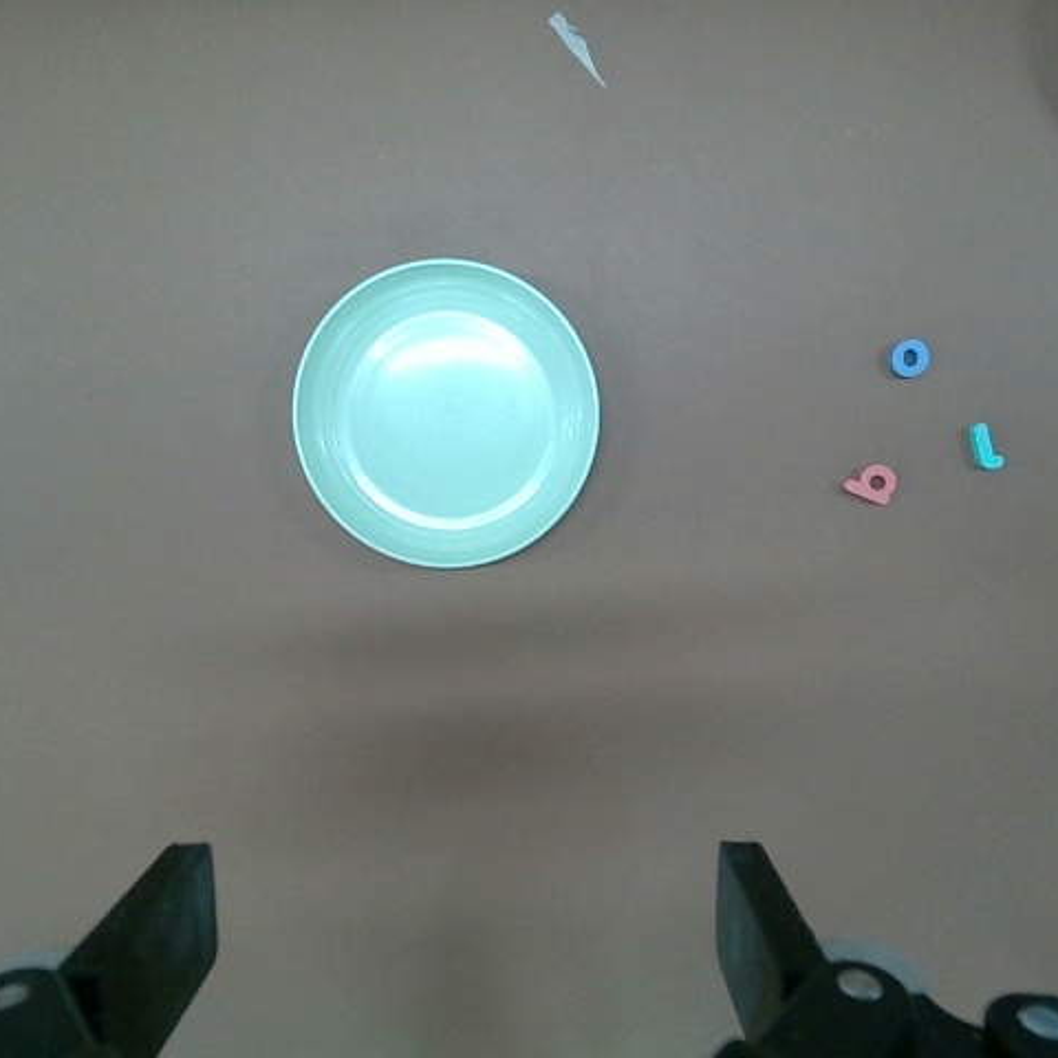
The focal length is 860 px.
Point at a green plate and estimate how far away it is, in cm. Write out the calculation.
Pixel: (446, 413)
Opposite edges: (294, 414), (600, 414)
Size in pixels = 600 − 294 = 306 px
Actual size ≈ 19.9 cm
Depth = focal length × actual size ÷ size in pixels = 860 × 19.9 ÷ 306 = 55.9 cm
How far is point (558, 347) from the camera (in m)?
0.56
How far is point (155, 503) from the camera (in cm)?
58.4
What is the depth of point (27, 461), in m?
0.58
